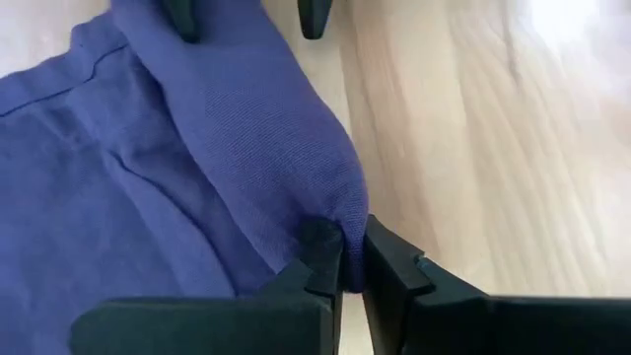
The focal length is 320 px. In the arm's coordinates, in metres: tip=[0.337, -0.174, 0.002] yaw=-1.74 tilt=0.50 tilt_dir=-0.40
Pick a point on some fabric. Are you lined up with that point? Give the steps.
Fabric: pixel (175, 147)
Spot straight below the gripper: (341, 235)
Error right in the picture ≈ -0.062 m
Error up in the picture ≈ 0.033 m
Picture right, in the arm's axes = (cos(yaw), sin(yaw)) = (cos(-1.74), sin(-1.74)) = (-0.168, -0.986)
Picture up, in the arm's axes = (-sin(yaw), cos(yaw)) = (0.986, -0.168)
Move = error right × picture right + error up × picture up = -0.062 × (-0.168, -0.986) + 0.033 × (0.986, -0.168) = (0.043, 0.056) m
Goal = tip + move = (0.337, -0.174) + (0.043, 0.056) = (0.380, -0.118) m
Distance to move = √(0.043² + 0.056²) = 0.071 m
Lined up (within 0.02 m)? 0.071 ≥ 0.02, so no
